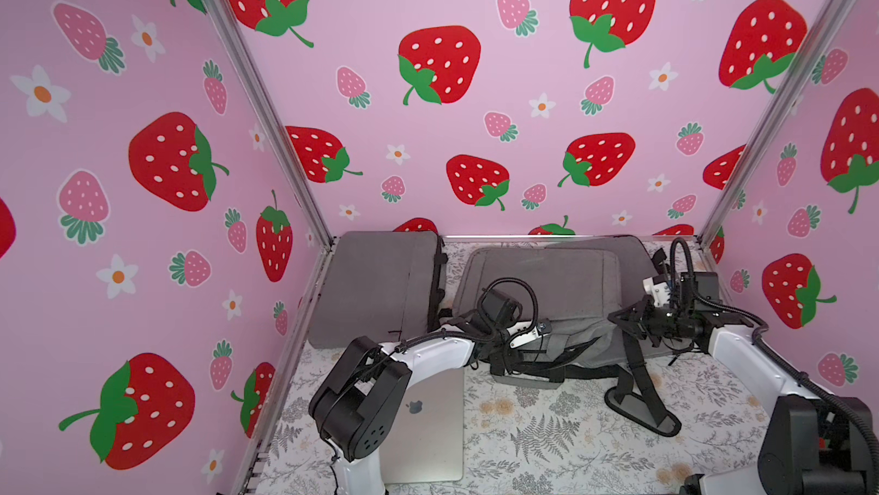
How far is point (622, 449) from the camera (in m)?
0.84
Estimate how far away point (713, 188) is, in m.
1.14
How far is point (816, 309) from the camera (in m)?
0.84
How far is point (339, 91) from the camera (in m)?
0.92
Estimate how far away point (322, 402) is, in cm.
50.4
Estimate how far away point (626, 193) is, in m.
1.15
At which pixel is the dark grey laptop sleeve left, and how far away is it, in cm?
(369, 272), 120.1 cm
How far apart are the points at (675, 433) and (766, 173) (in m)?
0.68
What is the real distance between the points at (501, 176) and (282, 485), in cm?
88.9
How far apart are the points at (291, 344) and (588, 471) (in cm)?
80.5
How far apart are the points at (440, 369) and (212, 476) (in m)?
0.55
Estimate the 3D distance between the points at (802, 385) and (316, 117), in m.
1.08
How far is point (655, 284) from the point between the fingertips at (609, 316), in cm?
11.8
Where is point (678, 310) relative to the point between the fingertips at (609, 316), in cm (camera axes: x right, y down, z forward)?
10.1, -2.3, -10.8
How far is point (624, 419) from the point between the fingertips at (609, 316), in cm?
23.2
